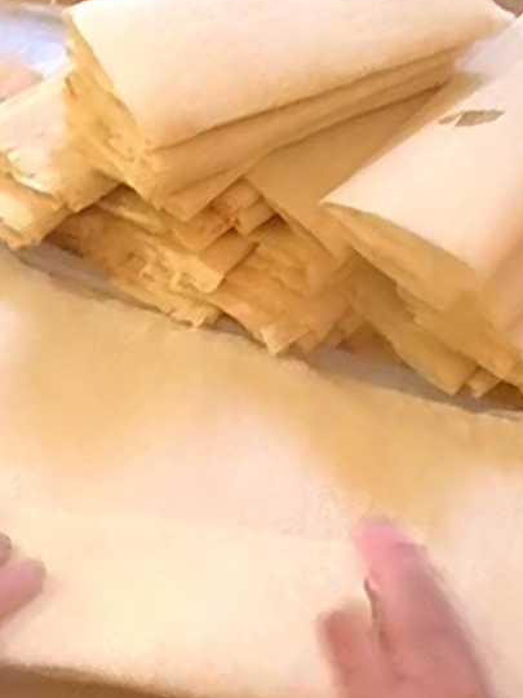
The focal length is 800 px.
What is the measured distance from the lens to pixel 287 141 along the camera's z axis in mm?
534

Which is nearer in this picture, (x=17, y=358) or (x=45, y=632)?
(x=45, y=632)

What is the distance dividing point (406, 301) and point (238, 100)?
0.17m

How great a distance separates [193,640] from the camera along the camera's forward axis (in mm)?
381

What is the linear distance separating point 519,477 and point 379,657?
0.643ft

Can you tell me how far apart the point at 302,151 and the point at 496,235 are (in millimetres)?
141

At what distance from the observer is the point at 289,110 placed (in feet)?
1.70

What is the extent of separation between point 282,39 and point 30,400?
0.28m

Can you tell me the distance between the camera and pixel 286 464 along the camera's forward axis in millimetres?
498

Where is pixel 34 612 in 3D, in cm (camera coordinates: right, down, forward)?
(-10.7, 12.4, 37.7)

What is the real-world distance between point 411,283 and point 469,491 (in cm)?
13.6

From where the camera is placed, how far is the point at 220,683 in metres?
0.36

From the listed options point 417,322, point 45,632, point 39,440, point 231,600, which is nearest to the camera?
point 45,632

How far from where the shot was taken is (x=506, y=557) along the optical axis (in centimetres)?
46.4

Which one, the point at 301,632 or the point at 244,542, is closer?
the point at 301,632

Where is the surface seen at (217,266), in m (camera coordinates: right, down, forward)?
(-0.029, -0.055, 0.549)

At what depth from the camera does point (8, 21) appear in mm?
835

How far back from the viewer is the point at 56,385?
50.8 centimetres

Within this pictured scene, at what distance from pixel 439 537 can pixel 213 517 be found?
0.14 metres

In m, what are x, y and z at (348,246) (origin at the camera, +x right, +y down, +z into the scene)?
(0.056, -0.066, 0.520)

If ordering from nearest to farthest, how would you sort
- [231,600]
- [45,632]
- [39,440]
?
[45,632] → [231,600] → [39,440]

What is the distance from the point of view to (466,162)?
52.8 cm

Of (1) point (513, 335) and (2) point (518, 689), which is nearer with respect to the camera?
(2) point (518, 689)
